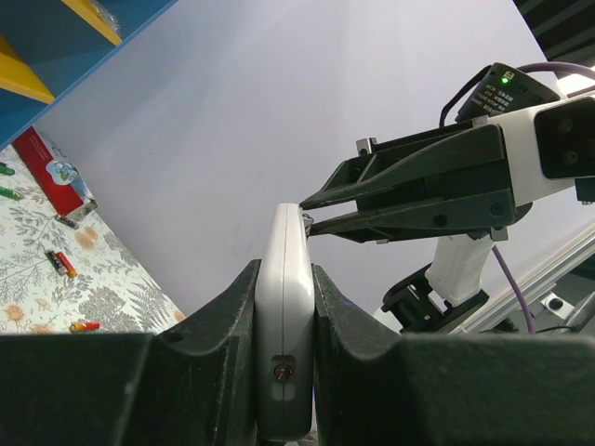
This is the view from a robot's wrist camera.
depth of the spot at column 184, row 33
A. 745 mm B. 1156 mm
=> A
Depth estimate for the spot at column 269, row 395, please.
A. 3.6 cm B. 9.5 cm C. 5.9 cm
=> B
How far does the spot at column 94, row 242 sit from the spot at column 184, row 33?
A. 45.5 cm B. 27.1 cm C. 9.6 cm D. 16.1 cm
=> A
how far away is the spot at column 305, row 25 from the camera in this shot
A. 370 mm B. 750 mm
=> B
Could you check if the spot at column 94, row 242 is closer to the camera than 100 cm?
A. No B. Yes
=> B
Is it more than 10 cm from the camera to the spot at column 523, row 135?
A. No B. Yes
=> B
